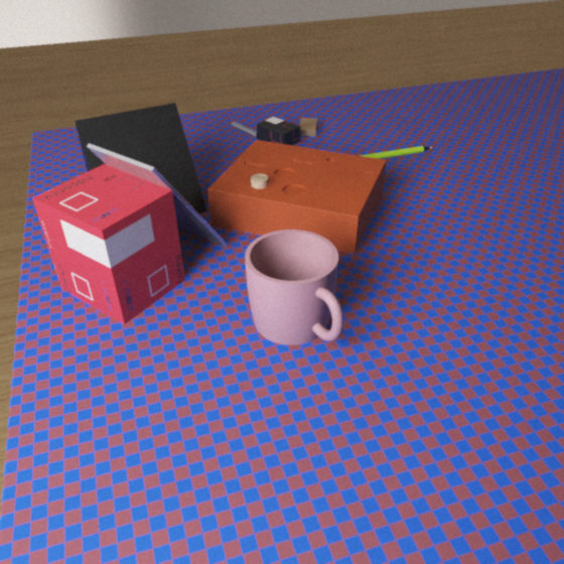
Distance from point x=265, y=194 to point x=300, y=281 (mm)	204
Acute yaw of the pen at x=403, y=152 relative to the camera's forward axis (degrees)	72
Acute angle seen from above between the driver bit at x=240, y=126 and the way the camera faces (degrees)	41
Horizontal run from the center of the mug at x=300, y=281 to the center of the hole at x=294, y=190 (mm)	171
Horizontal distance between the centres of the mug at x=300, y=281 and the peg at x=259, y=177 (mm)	188
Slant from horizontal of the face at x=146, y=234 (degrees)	90
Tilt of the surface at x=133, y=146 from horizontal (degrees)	55
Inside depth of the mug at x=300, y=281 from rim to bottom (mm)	72
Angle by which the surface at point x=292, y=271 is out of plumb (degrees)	5
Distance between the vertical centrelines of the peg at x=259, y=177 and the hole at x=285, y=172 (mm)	44
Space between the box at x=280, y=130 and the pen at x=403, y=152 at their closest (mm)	102
